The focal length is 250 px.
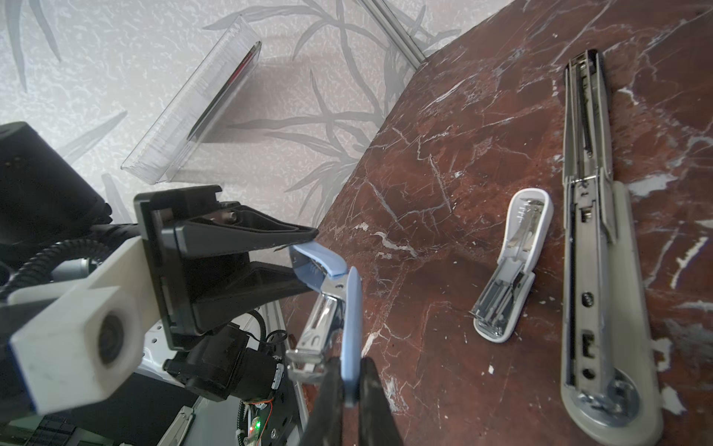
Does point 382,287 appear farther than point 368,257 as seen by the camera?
No

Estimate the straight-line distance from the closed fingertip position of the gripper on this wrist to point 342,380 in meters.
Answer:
0.016

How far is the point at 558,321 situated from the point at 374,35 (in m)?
0.762

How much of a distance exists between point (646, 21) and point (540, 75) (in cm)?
8.2

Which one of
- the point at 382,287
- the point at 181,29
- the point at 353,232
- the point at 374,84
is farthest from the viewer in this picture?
the point at 374,84

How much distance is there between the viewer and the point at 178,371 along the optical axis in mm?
309

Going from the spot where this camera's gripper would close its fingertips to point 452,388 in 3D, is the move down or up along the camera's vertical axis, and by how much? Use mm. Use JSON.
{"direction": "down", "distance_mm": 71}

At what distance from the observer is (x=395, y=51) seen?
2.364 feet

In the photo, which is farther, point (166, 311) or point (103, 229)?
point (103, 229)

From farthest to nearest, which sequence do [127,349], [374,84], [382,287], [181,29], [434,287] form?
[374,84], [181,29], [382,287], [434,287], [127,349]

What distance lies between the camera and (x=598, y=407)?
130 millimetres

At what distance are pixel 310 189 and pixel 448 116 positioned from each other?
398 mm

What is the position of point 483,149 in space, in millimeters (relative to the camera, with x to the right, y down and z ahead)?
(171, -89, 315)

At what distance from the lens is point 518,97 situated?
0.313m

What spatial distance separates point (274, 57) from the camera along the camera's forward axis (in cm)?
61.9

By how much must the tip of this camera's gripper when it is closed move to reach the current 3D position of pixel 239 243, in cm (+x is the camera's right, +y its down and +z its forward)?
(-6.4, -4.0, 5.8)

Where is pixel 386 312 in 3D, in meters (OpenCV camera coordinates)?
(0.046, 0.098, 0.300)

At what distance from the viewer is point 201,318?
158 mm

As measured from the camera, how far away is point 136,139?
0.553m

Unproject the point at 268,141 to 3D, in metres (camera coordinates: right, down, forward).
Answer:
(-0.203, -0.200, 0.646)

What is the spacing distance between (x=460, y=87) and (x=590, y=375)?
1.446 ft

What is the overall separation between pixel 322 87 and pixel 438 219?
0.523 meters

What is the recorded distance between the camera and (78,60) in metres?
0.499

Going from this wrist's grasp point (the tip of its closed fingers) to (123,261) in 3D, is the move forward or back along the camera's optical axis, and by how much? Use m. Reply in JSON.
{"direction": "forward", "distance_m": 0.039}

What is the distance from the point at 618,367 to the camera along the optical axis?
13.1 cm

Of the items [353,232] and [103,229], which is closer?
[103,229]

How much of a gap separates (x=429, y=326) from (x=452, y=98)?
379 mm
